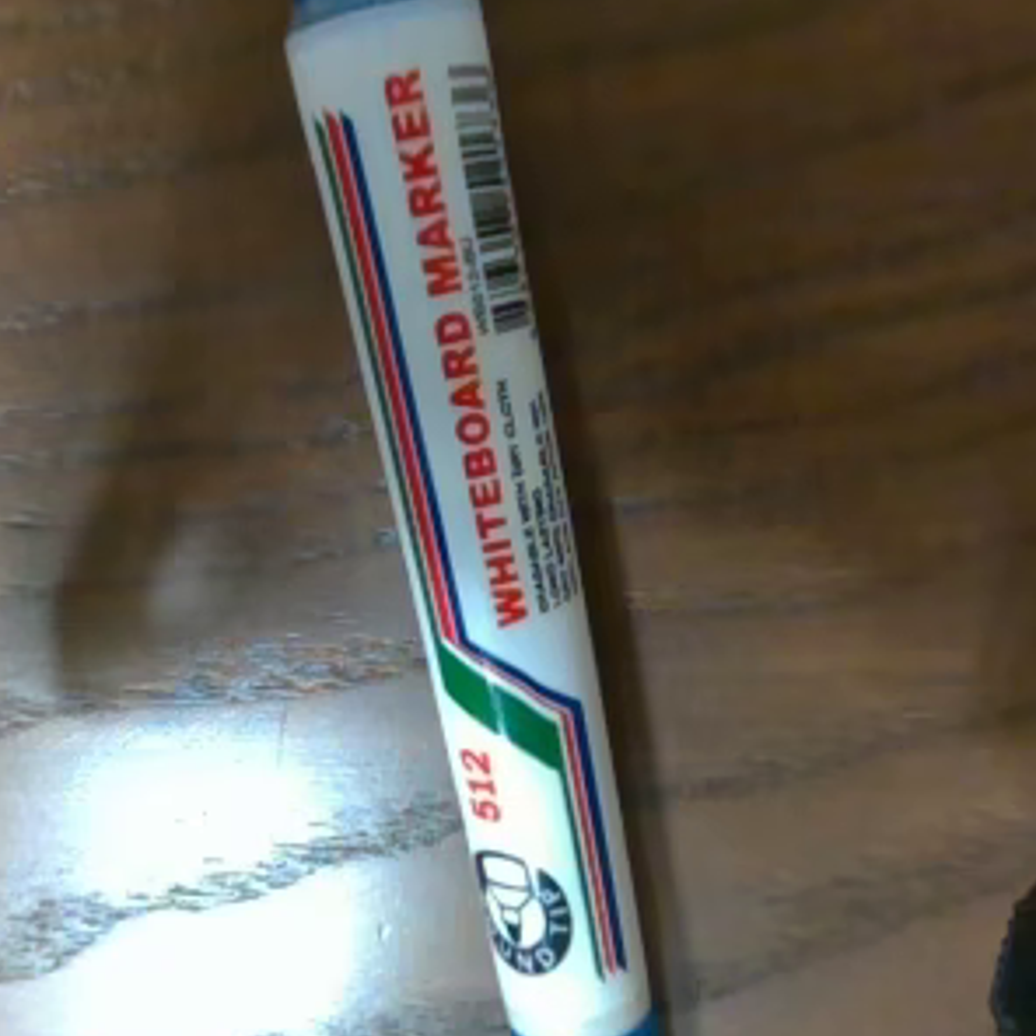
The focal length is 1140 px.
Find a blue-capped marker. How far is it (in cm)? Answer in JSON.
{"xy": [386, 36], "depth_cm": 8.5}
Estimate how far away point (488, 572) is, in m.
0.096
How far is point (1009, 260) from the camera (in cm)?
9.8
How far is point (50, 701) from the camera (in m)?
0.123
